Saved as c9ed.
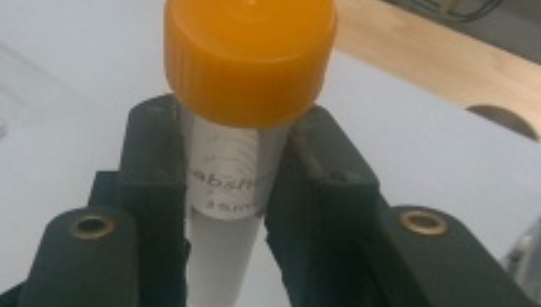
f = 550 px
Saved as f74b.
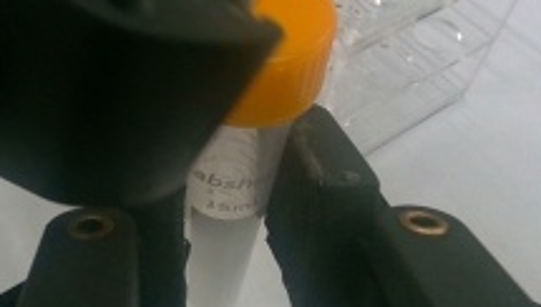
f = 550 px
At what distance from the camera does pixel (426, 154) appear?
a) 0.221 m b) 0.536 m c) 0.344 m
a
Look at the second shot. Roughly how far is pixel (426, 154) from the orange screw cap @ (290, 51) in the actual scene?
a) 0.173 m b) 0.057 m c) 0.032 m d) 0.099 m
a
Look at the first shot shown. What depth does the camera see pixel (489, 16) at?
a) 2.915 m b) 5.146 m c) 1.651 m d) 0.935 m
c
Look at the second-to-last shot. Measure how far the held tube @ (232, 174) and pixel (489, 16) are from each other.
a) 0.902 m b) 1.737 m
b
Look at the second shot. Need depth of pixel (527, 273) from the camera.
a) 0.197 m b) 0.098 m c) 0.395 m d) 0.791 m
a
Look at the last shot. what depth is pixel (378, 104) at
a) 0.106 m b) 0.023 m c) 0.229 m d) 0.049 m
c
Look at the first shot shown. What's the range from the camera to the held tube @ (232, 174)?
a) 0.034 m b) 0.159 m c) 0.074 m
c
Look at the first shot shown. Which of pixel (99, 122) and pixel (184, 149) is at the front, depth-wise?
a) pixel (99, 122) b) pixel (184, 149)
b
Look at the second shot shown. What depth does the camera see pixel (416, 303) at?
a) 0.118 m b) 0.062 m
b
